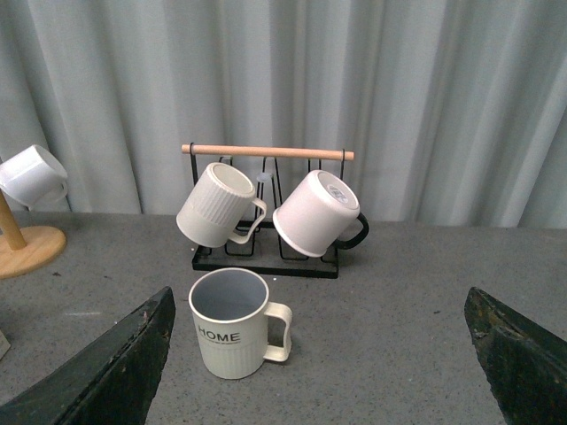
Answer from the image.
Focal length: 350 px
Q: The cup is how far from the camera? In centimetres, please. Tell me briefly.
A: It's about 34.7 centimeters away.
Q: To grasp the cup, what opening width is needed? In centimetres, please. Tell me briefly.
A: I'd put it at 9.9 centimeters.
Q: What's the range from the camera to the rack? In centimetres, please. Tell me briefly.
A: It's 57.9 centimeters away.
